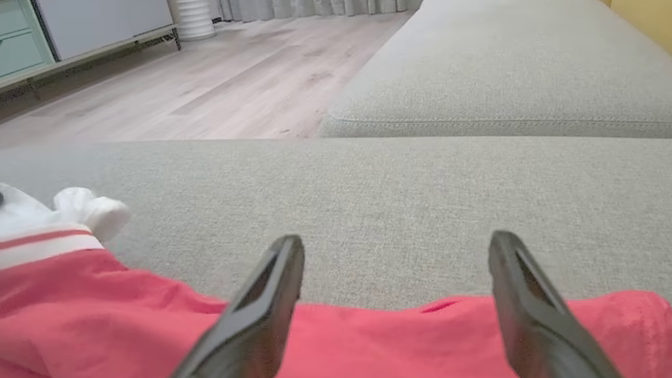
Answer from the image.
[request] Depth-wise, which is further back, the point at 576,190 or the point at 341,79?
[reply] the point at 341,79
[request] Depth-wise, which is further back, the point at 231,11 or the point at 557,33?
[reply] the point at 231,11
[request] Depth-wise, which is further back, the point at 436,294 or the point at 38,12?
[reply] the point at 38,12
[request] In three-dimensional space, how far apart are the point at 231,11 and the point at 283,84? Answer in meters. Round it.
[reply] 2.3 m
